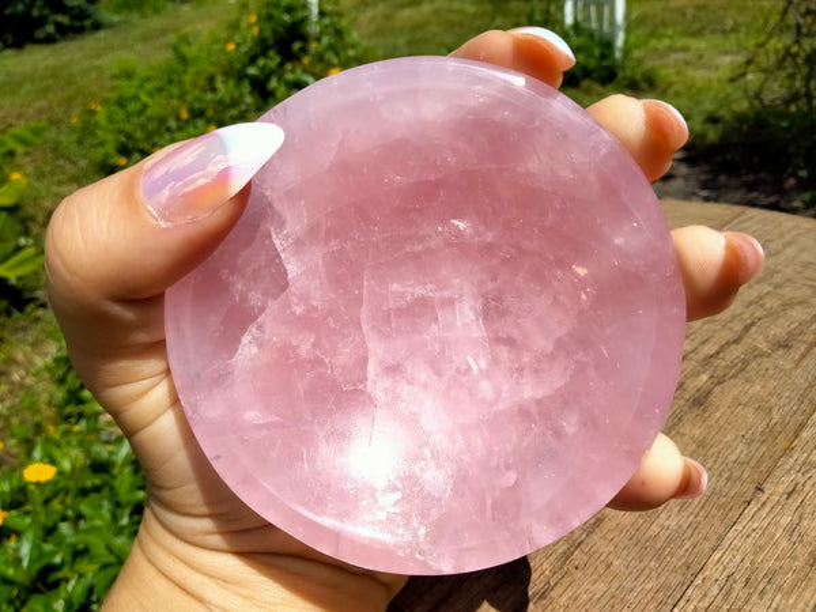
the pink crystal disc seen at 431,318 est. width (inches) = 3.7
